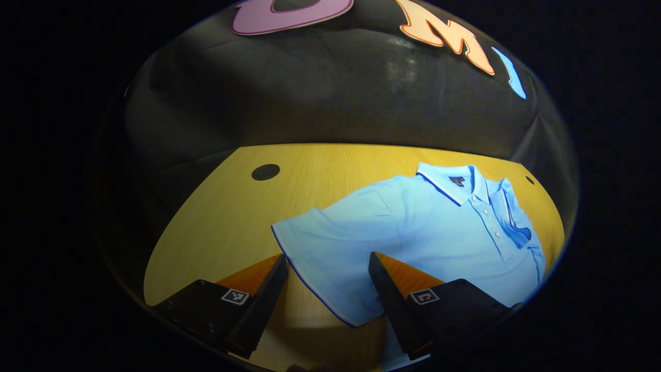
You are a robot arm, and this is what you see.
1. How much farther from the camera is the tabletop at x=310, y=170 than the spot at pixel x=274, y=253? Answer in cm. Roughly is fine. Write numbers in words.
Thirteen centimetres.
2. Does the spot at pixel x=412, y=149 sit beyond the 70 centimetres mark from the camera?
No.
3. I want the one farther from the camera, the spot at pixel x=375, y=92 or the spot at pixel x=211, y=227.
The spot at pixel x=375, y=92.
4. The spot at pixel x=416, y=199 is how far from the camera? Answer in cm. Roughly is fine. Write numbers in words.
Twenty centimetres.
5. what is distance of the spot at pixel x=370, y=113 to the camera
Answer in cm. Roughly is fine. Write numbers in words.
Thirty centimetres.
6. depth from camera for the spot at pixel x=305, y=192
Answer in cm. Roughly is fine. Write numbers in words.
Twenty-three centimetres.
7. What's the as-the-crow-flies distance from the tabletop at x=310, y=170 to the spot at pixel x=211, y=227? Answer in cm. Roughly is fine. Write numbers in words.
Eighteen centimetres.
